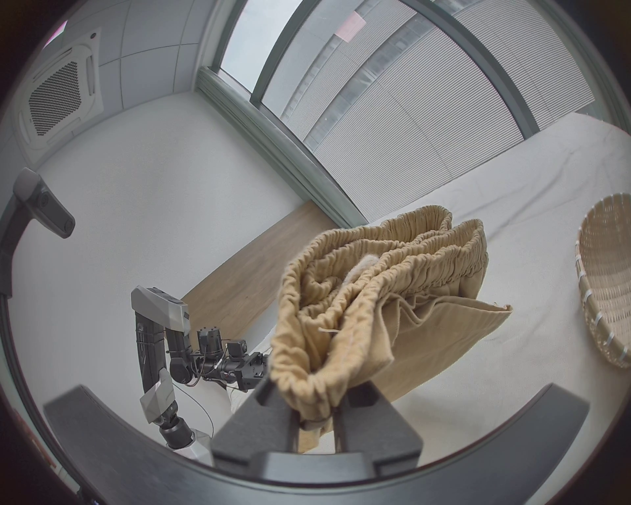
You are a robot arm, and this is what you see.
The depth of the point at (212,290) is 91 cm.
Taking depth into account, the point at (245,313) and the point at (254,132) are 149 cm apart.
The z-distance from the camera to the point at (356,130) is 106 cm.
The estimated distance from the point at (347,112) to the point at (212,290) is 150 cm.
The vector from the point at (356,115) to the point at (356,130) has a length of 11 cm.
By my estimate, the point at (347,112) is 100 cm from the camera.
